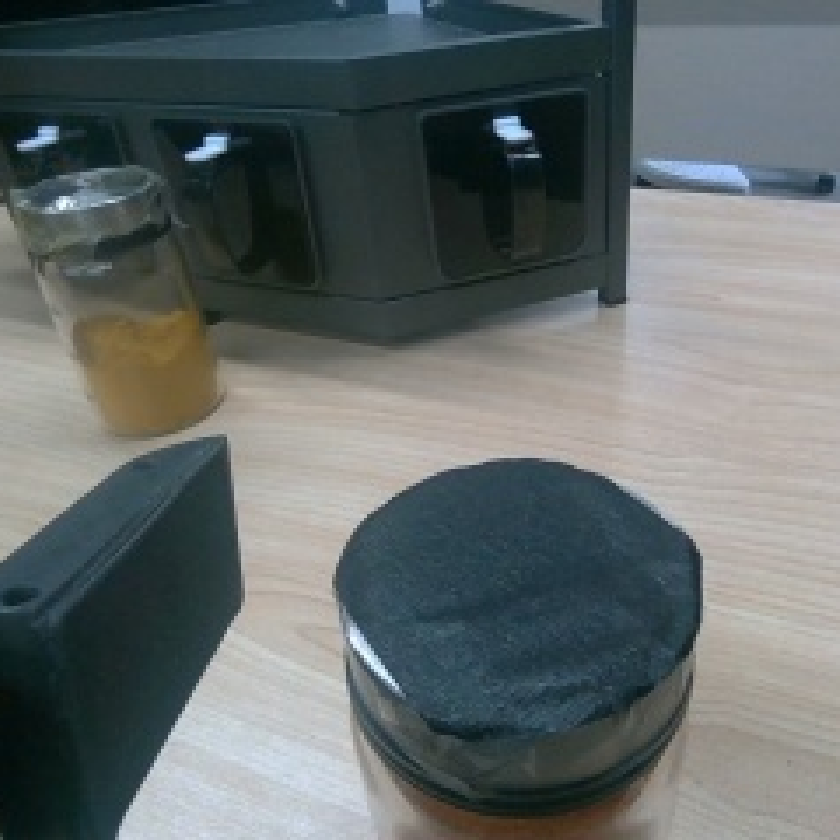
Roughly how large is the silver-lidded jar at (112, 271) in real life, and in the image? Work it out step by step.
True size ≈ 13.3 cm
Opposite edges: (80, 174), (167, 433)
Apparent size = √((167 − 80)² + (433 − 174)²) = 273 px
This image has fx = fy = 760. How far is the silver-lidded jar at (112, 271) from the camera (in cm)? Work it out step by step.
Depth = focal length × true size / apparent size = 760 × 13.3 / 273 = 37.0 cm
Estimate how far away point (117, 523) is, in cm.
7.4
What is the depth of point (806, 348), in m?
0.440
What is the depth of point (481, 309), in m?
0.461
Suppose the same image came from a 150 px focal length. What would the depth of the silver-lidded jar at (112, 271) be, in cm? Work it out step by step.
Depth = focal length × true size / apparent size = 150 × 13.3 / 273 = 7.3 cm
